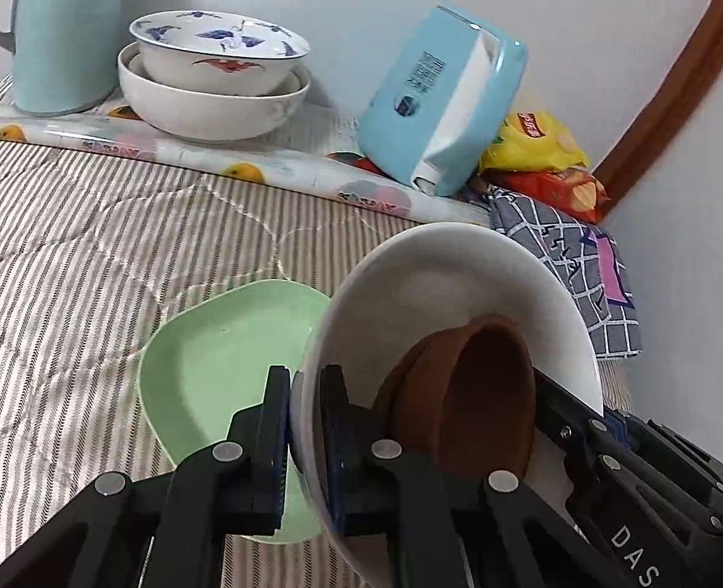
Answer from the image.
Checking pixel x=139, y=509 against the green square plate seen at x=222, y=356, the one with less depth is pixel x=139, y=509.
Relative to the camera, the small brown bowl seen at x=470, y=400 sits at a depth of 13.3 centimetres.
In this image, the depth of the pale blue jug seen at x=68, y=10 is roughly 19.2 centimetres.
